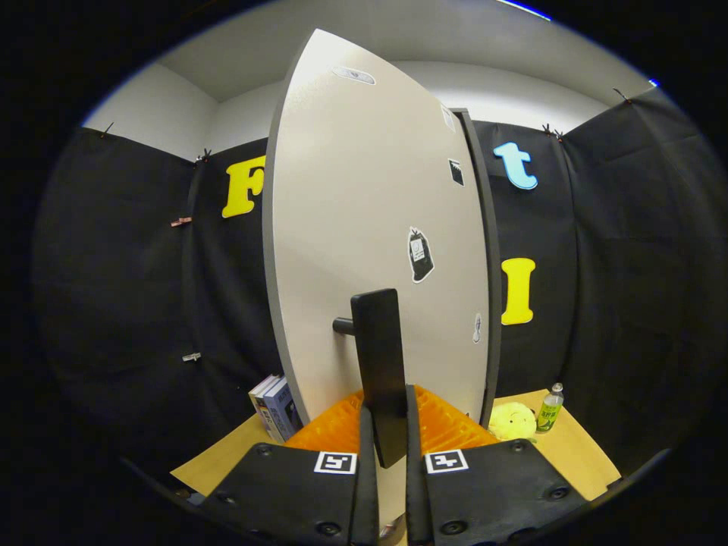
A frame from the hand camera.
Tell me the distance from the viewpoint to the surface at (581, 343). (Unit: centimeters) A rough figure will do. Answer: It's 76 cm away.
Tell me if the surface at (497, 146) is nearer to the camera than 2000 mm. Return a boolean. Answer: true
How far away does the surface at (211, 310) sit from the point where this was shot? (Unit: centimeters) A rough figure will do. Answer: The camera is 92 cm from the surface at (211, 310).
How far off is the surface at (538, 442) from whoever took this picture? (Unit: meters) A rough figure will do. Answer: Depth: 0.38 m.
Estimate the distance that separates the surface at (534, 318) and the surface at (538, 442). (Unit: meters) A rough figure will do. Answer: I get 0.62 m.
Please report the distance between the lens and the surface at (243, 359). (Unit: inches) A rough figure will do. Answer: The depth is 36 in.
